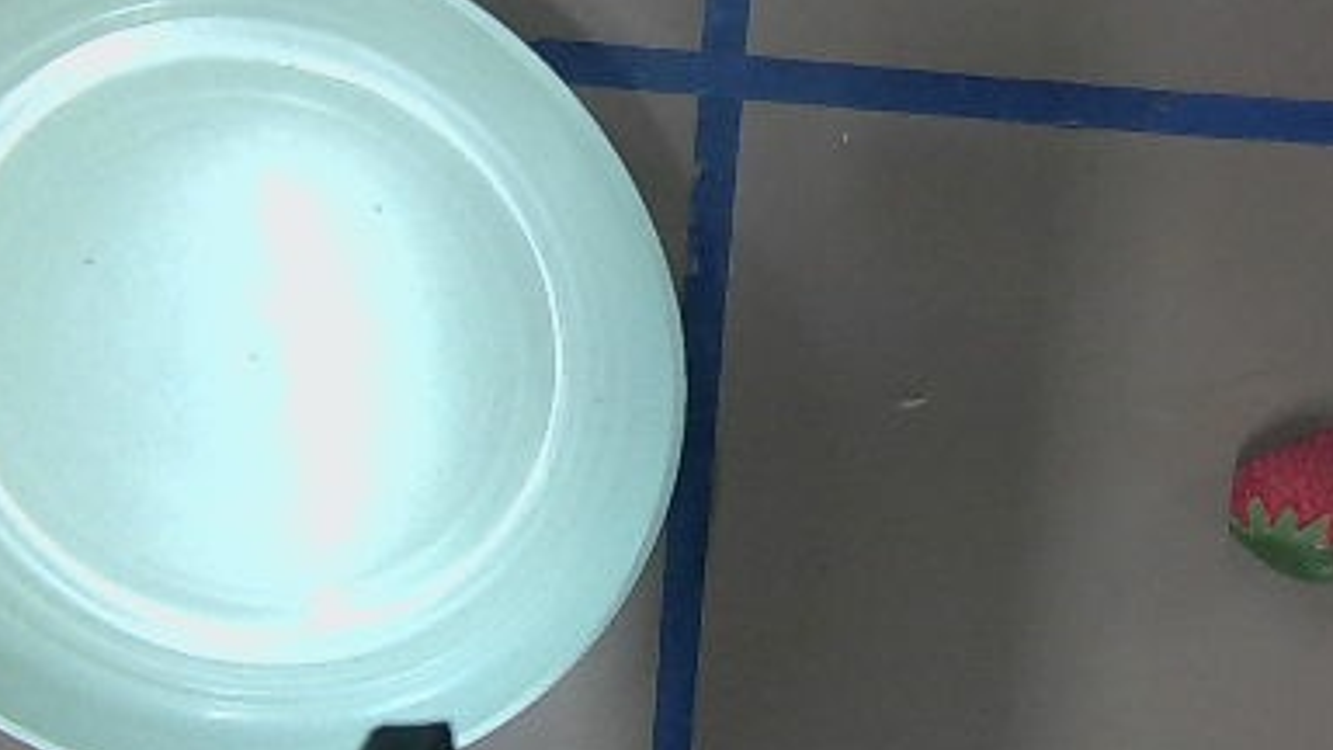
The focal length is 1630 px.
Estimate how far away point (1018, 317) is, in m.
0.380
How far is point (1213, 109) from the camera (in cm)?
36.9
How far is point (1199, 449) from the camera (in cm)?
39.2
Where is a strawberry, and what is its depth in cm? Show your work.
Position in the image: (1296, 494)
Endpoints: (1300, 439), (1300, 578)
Apparent size = 578 - 439 = 139 px
Real size ~ 3.2 cm
Distance from the camera = focal length * real size / apparent size = 1630 * 3.2 / 139 = 37.5 cm
